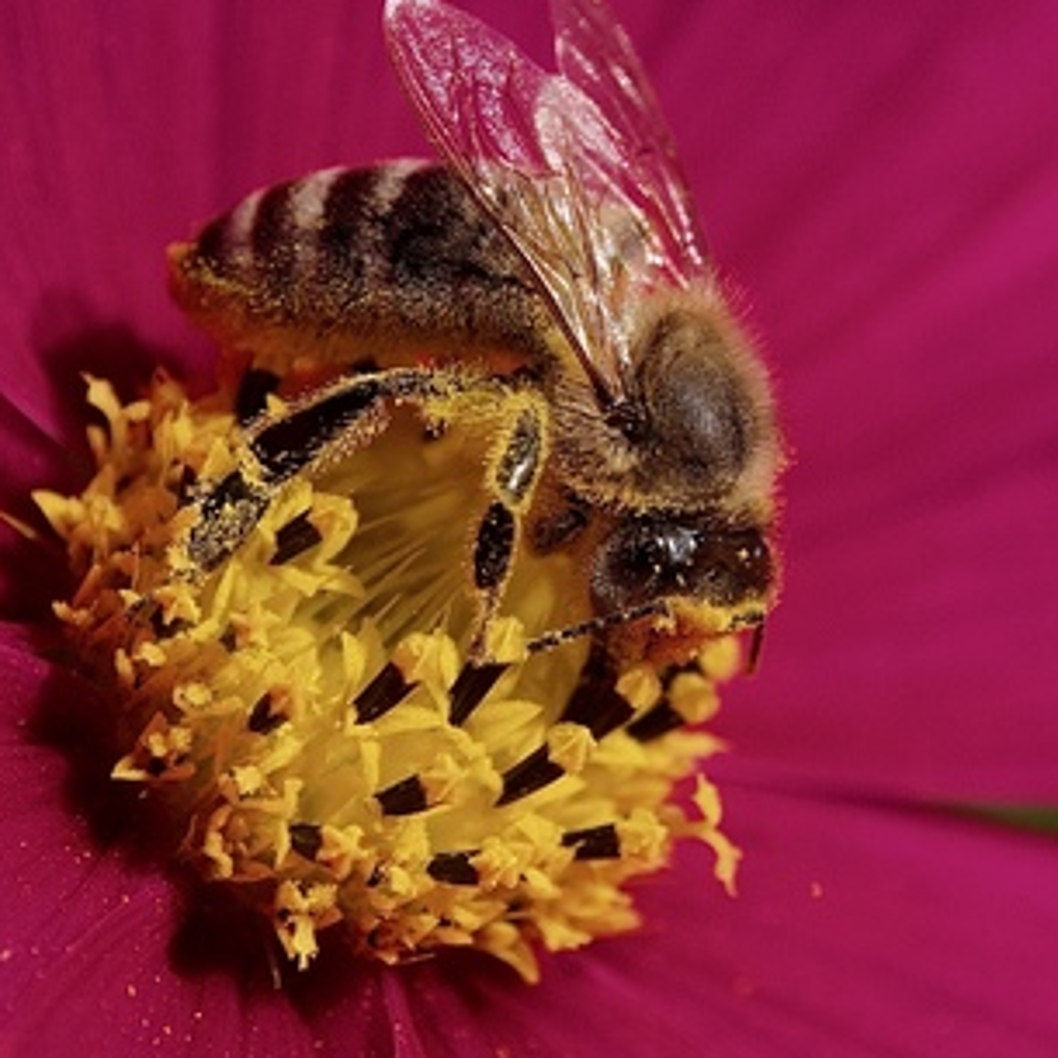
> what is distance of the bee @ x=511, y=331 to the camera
It's about 0.086 meters away.
